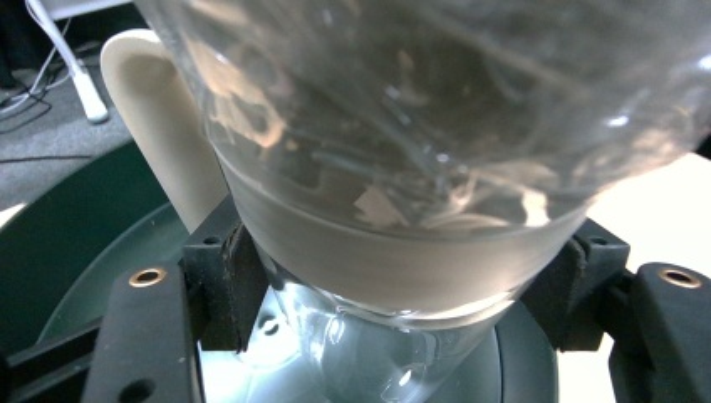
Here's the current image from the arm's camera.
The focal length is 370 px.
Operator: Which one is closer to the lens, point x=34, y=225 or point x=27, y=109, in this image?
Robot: Point x=34, y=225
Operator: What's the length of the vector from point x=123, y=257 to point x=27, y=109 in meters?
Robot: 1.70 meters
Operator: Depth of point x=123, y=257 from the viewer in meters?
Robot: 0.25 meters
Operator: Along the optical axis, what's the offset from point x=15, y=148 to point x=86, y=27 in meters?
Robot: 0.38 meters
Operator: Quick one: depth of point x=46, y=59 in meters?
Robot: 1.60 meters
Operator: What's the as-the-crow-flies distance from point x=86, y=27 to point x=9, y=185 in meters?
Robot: 0.92 meters
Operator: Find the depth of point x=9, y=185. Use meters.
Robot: 1.18 meters
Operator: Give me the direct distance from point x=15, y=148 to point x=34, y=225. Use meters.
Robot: 1.52 meters
